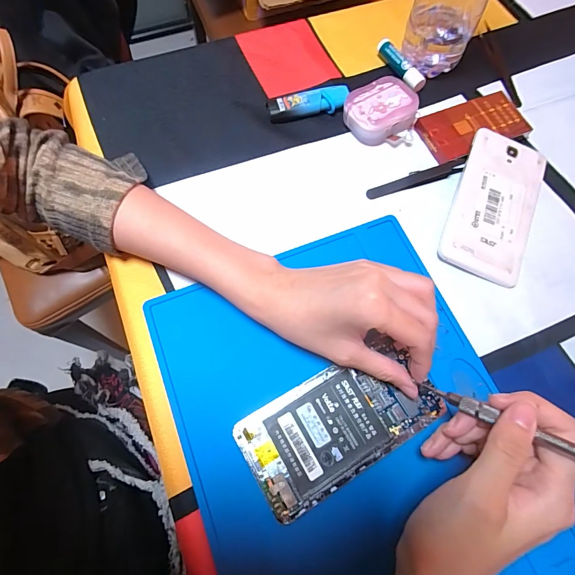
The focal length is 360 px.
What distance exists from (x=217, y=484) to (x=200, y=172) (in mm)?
258

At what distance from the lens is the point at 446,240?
0.997 feet

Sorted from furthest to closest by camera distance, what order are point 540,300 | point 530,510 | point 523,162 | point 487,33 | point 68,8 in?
1. point 68,8
2. point 487,33
3. point 523,162
4. point 540,300
5. point 530,510

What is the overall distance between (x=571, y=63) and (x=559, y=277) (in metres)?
0.274

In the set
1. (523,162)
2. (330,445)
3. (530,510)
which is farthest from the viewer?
(523,162)

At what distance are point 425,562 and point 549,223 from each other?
295 millimetres

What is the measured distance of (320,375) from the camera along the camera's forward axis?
10.50 inches

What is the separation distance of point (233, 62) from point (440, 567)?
450mm

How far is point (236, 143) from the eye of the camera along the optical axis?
346 millimetres

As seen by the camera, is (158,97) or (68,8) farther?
(68,8)

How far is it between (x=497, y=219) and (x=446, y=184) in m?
0.058

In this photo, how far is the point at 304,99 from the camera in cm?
35.4

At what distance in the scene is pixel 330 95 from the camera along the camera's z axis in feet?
1.173

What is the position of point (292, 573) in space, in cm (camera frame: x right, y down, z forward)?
(0.3, 18.1, 22.7)

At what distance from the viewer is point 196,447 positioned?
0.251 m

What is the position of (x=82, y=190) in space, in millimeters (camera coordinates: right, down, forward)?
(-151, -72, 265)

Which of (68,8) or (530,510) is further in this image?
(68,8)

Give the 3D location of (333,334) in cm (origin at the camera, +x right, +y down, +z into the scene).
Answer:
(3.0, 3.0, 23.3)

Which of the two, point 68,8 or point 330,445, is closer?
point 330,445

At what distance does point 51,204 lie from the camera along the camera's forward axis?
0.269 m

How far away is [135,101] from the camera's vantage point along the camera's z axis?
36.9 cm

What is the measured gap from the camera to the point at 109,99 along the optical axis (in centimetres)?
36.7

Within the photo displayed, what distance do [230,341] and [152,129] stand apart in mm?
230
